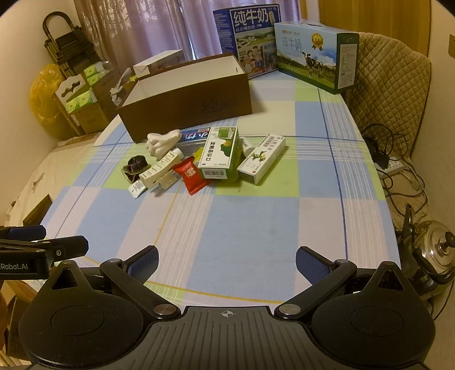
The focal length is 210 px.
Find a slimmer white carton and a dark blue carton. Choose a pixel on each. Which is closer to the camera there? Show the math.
Slimmer white carton: at (262, 159), depth: about 37.6 cm
Dark blue carton: at (246, 37), depth: about 55.6 cm
Compare the depths: 37.6 < 55.6
Closer: slimmer white carton
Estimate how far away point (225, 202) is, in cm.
36.4
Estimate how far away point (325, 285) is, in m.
0.07
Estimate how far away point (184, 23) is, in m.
1.20
